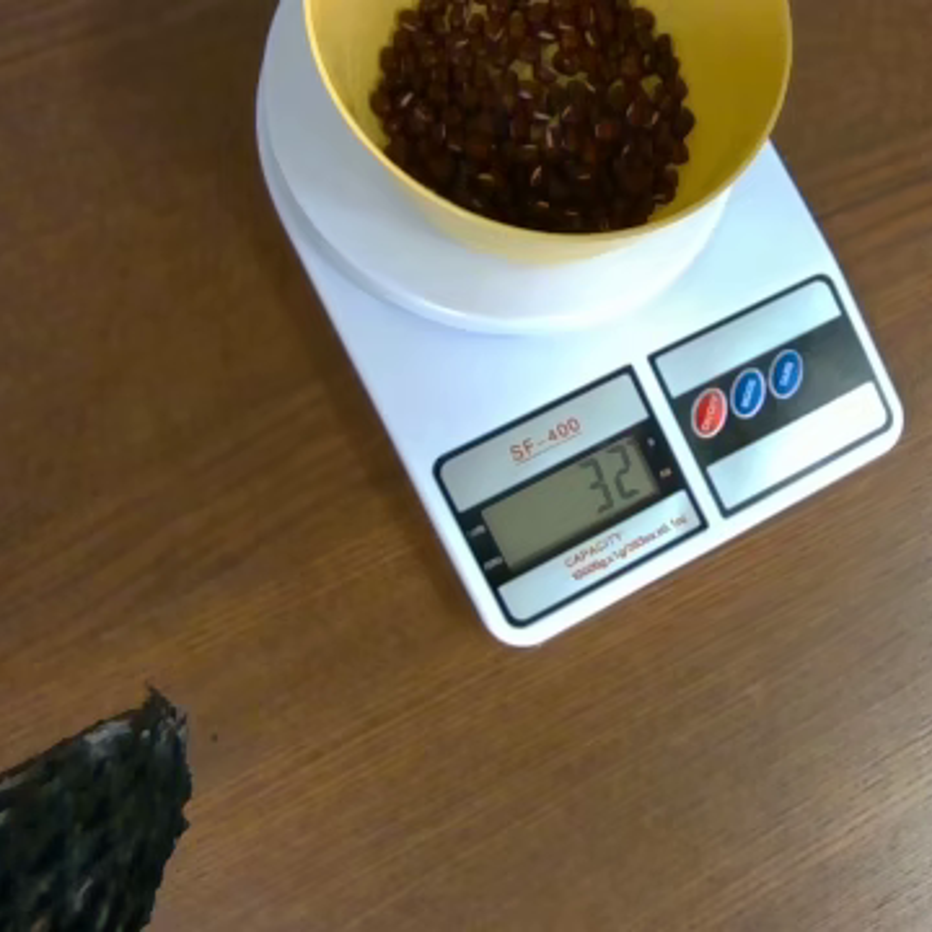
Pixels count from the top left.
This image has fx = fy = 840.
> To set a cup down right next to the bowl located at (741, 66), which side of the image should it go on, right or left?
right
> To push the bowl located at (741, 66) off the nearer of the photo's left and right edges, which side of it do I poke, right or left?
left
